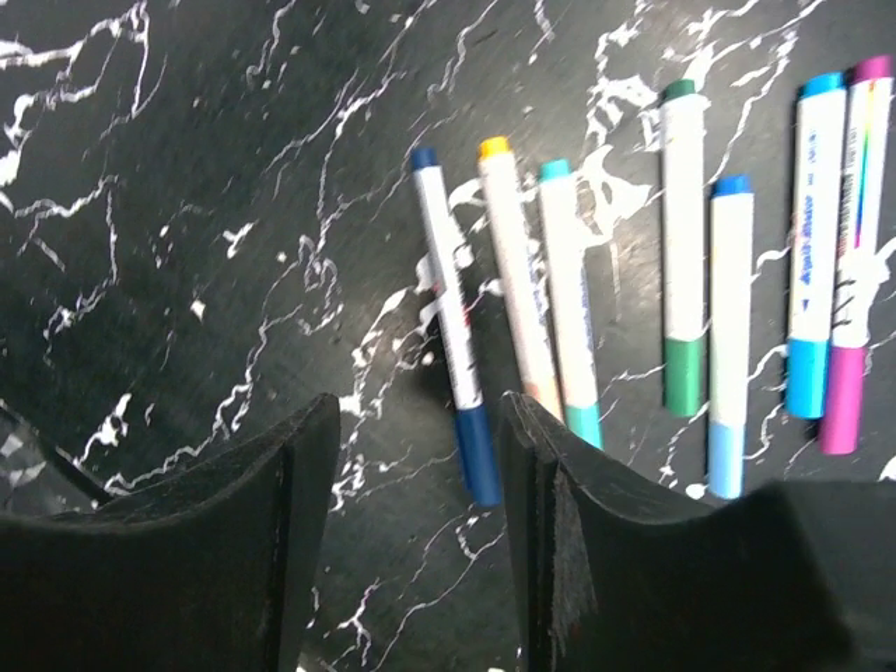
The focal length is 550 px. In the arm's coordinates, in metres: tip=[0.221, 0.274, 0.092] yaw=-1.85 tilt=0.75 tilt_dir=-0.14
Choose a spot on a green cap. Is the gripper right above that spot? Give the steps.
Green cap: at (682, 353)
Spot straight below the gripper: (446, 360)
Error right in the image ≈ 0.089 m
Error up in the image ≈ 0.005 m
Image right, in the arm's axes = (cos(yaw), sin(yaw)) = (cos(-1.85), sin(-1.85)) = (-0.276, -0.961)
Image up, in the arm's axes = (-sin(yaw), cos(yaw)) = (0.961, -0.276)
Move = error right * image right + error up * image up = 0.089 * (-0.276, -0.961) + 0.005 * (0.961, -0.276) = (-0.020, -0.087) m
Target = tip + move = (0.221, 0.274) + (-0.020, -0.087) = (0.201, 0.187) m
Length of the move = sqrt((-0.020)^2 + (-0.087)^2) = 0.089 m
Lined up (within 0.02 m)? 0.089 >= 0.02, so no
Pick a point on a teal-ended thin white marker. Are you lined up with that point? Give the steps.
Teal-ended thin white marker: at (567, 283)
Spot straight below the gripper: (446, 360)
Error right in the image ≈ 0.046 m
Error up in the image ≈ 0.031 m
Image right, in the arm's axes = (cos(yaw), sin(yaw)) = (cos(-1.85), sin(-1.85)) = (-0.276, -0.961)
Image up, in the arm's axes = (-sin(yaw), cos(yaw)) = (0.961, -0.276)
Move = error right * image right + error up * image up = 0.046 * (-0.276, -0.961) + 0.031 * (0.961, -0.276) = (0.017, -0.053) m
Target = tip + move = (0.221, 0.274) + (0.017, -0.053) = (0.238, 0.221) m
Length of the move = sqrt(0.017^2 + (-0.053)^2) = 0.056 m
Lined up (within 0.02 m)? 0.056 >= 0.02, so no
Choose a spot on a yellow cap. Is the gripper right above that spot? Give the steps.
Yellow cap: at (496, 146)
Spot straight below the gripper: (446, 360)
Error right in the image ≈ 0.019 m
Error up in the image ≈ 0.080 m
Image right, in the arm's axes = (cos(yaw), sin(yaw)) = (cos(-1.85), sin(-1.85)) = (-0.276, -0.961)
Image up, in the arm's axes = (-sin(yaw), cos(yaw)) = (0.961, -0.276)
Move = error right * image right + error up * image up = 0.019 * (-0.276, -0.961) + 0.080 * (0.961, -0.276) = (0.072, -0.040) m
Target = tip + move = (0.221, 0.274) + (0.072, -0.040) = (0.293, 0.234) m
Length of the move = sqrt(0.072^2 + (-0.040)^2) = 0.082 m
Lined up (within 0.02 m)? 0.082 >= 0.02, so no
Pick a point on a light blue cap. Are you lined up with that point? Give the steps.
Light blue cap: at (807, 356)
Spot straight below the gripper: (446, 360)
Error right in the image ≈ 0.135 m
Error up in the image ≈ 0.005 m
Image right, in the arm's axes = (cos(yaw), sin(yaw)) = (cos(-1.85), sin(-1.85)) = (-0.276, -0.961)
Image up, in the arm's axes = (-sin(yaw), cos(yaw)) = (0.961, -0.276)
Move = error right * image right + error up * image up = 0.135 * (-0.276, -0.961) + 0.005 * (0.961, -0.276) = (-0.032, -0.131) m
Target = tip + move = (0.221, 0.274) + (-0.032, -0.131) = (0.189, 0.143) m
Length of the move = sqrt((-0.032)^2 + (-0.131)^2) = 0.135 m
Lined up (within 0.02 m)? 0.135 >= 0.02, so no
